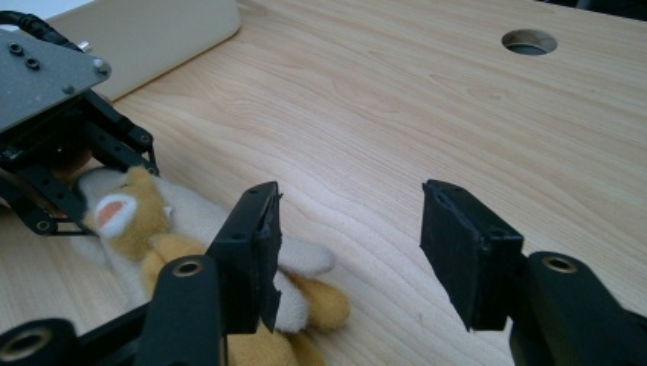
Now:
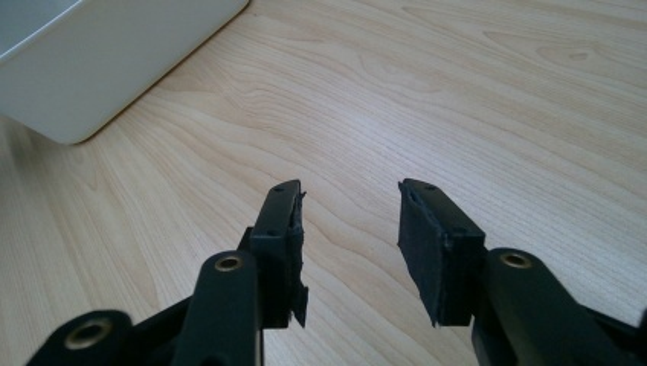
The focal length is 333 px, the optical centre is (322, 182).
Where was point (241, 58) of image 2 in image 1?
[228, 74]
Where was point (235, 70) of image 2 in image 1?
[222, 83]
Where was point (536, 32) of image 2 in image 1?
[467, 79]
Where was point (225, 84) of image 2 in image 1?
[211, 93]
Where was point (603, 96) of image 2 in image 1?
[511, 124]
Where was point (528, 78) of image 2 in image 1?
[462, 108]
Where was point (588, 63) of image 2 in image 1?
[501, 102]
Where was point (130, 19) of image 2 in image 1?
[132, 24]
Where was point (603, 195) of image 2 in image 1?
[513, 188]
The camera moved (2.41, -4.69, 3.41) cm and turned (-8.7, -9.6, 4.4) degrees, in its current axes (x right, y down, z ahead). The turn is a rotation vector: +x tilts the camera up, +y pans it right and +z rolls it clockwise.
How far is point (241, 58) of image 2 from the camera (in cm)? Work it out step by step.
Match in image 1: (228, 74)
Lens distortion: small
Without the rotation = (228, 74) rotated by (8.7, 9.6, -4.4) degrees = (272, 26)
Shift in y = 26 - 58 = -32 px
Pixels from centre = 26 - 182 = -156 px
Depth = (focal length * move down - pixels from centre * move ahead) / shift = (333 * (-4.69) - (-156) * 3.41) / (-32) = (-1561.77 - (-531.96)) / (-32) = -1029.81 / (-32) = 32.2 cm
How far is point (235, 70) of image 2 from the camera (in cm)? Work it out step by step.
Match in image 1: (222, 83)
Lens distortion: small
Without the rotation = (222, 83) rotated by (8.7, 9.6, -4.4) degrees = (267, 36)
Shift in y = 36 - 70 = -34 px
Pixels from centre = 36 - 182 = -146 px
Depth = (focal length * move down - pixels from centre * move ahead) / shift = (333 * (-4.69) - (-146) * 3.41) / (-34) = (-1561.77 - (-497.86)) / (-34) = -1063.91 / (-34) = 31.3 cm
